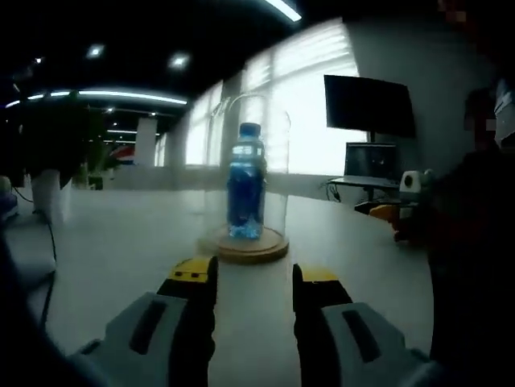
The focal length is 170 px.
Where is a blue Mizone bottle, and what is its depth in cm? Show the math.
Position in the image: (247, 168)
Edge pixels: (229, 180), (264, 181)
Span in the image = √((264 - 229)² + (181 - 180)²) = 35 px
True span ≈ 6.2 cm
Depth = focal length × true span / span in the image = 170 × 6.2 / 35 = 30.1 cm
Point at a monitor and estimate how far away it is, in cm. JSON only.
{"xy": [360, 104], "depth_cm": 84.3}
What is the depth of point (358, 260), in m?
0.255
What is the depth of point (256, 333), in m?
0.115
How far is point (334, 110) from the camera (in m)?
0.907
